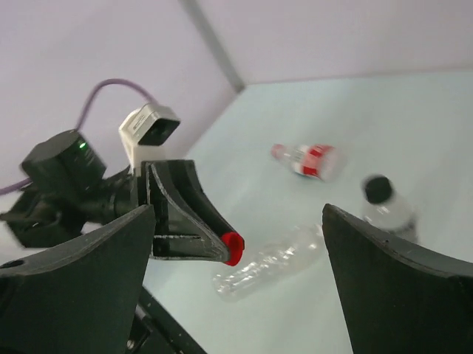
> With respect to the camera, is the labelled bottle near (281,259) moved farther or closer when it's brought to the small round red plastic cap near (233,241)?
Closer
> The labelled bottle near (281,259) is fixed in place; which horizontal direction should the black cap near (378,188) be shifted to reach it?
Left
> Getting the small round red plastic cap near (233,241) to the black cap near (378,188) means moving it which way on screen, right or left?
Right
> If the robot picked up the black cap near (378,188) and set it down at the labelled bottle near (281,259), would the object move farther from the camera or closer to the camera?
Farther
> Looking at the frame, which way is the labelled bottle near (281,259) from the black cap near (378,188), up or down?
Down
